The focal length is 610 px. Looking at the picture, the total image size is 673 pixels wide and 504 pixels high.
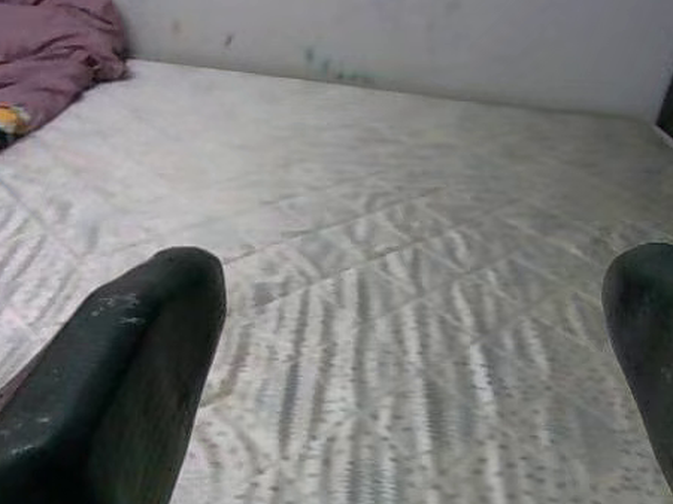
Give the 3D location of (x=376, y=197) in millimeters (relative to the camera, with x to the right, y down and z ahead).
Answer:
(63, -84, 945)

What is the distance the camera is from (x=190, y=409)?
9.2 centimetres

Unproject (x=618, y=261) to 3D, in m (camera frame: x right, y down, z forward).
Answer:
(0.046, 0.002, 0.097)

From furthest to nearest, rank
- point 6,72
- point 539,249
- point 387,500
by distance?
point 6,72, point 539,249, point 387,500

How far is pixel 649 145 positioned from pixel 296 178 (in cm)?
78.9

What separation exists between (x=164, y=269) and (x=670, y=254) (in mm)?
74

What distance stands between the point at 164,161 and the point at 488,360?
0.60 metres

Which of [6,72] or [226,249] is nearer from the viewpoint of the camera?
[226,249]

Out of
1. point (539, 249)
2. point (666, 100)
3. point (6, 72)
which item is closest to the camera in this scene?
point (539, 249)

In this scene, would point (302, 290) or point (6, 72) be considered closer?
point (302, 290)

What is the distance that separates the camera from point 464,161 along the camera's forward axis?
3.579ft

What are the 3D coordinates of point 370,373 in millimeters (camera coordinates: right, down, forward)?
(36, 126, 629)

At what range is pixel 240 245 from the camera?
2.633ft

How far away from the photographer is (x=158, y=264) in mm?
89

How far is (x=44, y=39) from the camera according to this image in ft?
3.92

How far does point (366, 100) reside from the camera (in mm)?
1296

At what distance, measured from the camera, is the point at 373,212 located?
0.90 metres

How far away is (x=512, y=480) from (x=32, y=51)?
3.718ft

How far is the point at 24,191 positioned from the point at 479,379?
0.67 metres

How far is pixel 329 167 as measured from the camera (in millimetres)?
1013

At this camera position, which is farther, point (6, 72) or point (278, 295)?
point (6, 72)

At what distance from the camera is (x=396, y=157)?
3.522 feet

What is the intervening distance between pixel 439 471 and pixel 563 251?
45.4 cm
